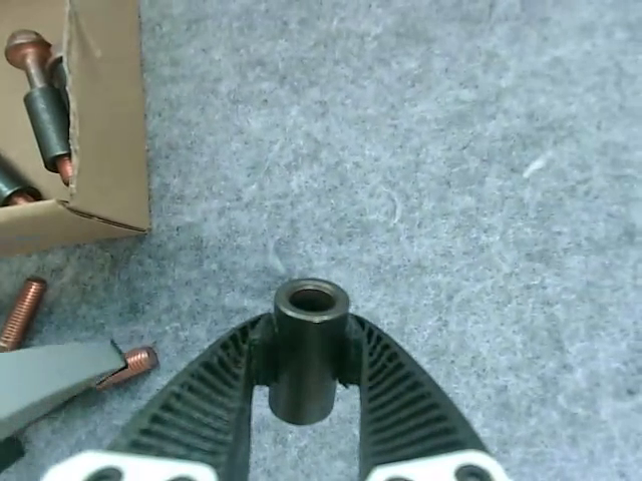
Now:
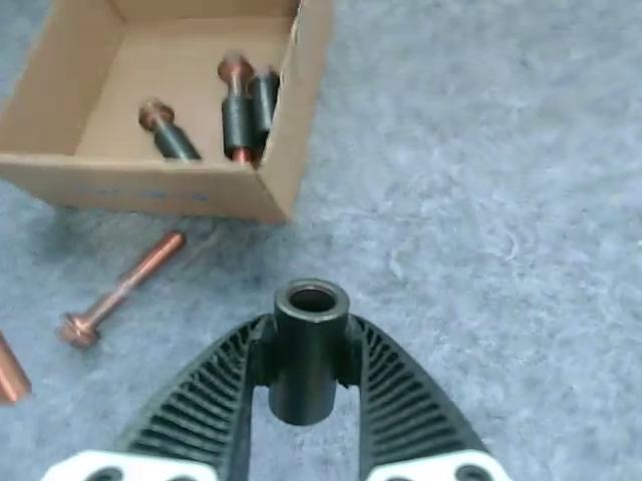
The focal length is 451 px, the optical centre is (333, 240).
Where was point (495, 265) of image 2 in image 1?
[381, 232]
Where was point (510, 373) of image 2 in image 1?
[416, 349]
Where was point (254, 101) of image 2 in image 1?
[61, 91]
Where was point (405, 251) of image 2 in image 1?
[282, 239]
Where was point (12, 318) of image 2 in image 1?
out of view
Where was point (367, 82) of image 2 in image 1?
[195, 34]
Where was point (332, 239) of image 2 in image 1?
[202, 243]
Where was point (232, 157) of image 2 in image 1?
[57, 171]
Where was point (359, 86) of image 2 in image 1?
[187, 41]
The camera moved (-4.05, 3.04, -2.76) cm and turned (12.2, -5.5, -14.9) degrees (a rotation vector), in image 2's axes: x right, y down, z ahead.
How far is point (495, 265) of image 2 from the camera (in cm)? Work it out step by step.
Same point in image 1: (381, 232)
Lens distortion: small
Corrected for the turn = (381, 232) rotated by (-12.2, 5.5, 14.9) degrees = (414, 348)
Disparity in y = 348 − 265 = 83 px
Pixels from centre = 348 − 240 = 108 px
Depth = (focal length × move down − pixels from centre × move ahead) ÷ disparity = (451 × 3.04 − 108 × (-2.76)) ÷ 83 = (1371.04 − (-298.08)) ÷ 83 = 1669.12 ÷ 83 = 20.1 cm
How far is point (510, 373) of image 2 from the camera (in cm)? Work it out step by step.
Same point in image 1: (416, 349)
Lens distortion: small
Corrected for the turn = (416, 349) rotated by (-12.2, 5.5, 14.9) degrees = (423, 487)
Disparity in y = 487 − 373 = 114 px
Pixels from centre = 487 − 240 = 247 px
Depth = (focal length × move down − pixels from centre × move ahead) ÷ disparity = (451 × 3.04 − 247 × (-2.76)) ÷ 114 = (1371.04 − (-681.72)) ÷ 114 = 2052.76 ÷ 114 = 18.0 cm
